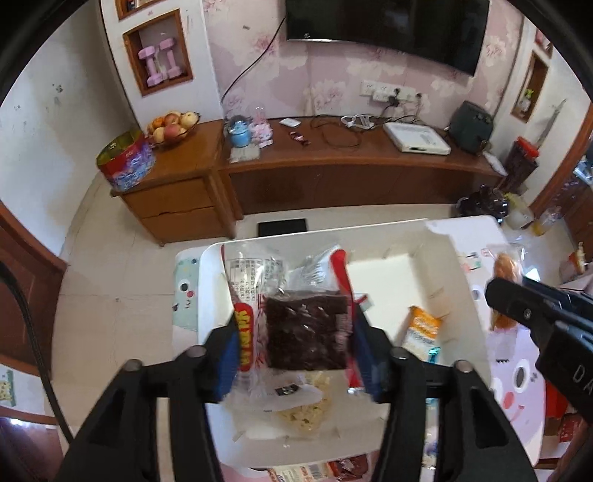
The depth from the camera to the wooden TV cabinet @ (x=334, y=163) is 93 centimeters.
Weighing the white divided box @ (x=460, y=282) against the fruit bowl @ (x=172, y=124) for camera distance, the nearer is the white divided box.
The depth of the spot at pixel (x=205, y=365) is 7 centimeters.
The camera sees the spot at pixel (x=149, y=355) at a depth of 84 centimeters.
